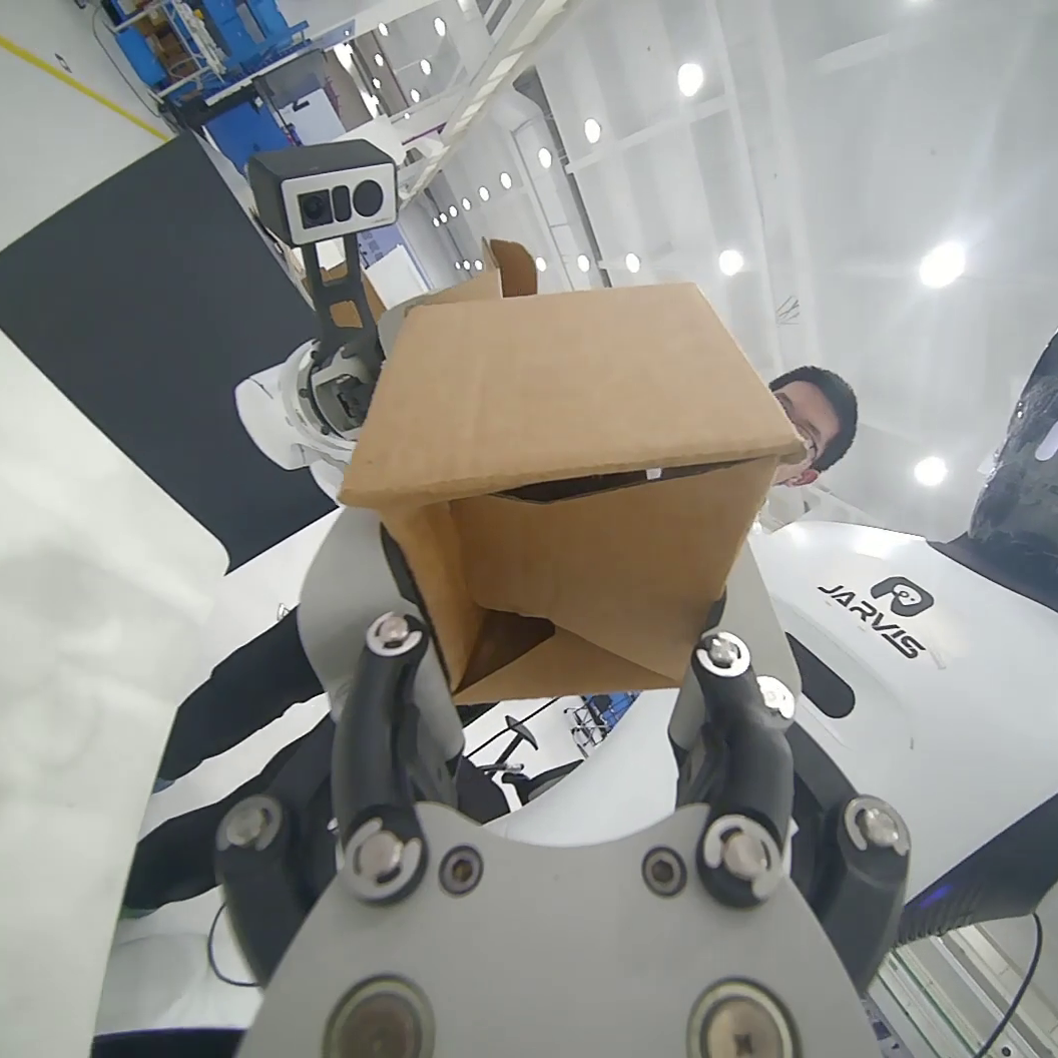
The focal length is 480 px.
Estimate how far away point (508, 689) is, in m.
0.13
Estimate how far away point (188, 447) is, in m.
0.98
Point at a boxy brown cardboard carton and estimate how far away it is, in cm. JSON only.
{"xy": [515, 431], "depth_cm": 8.4}
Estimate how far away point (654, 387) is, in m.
0.09
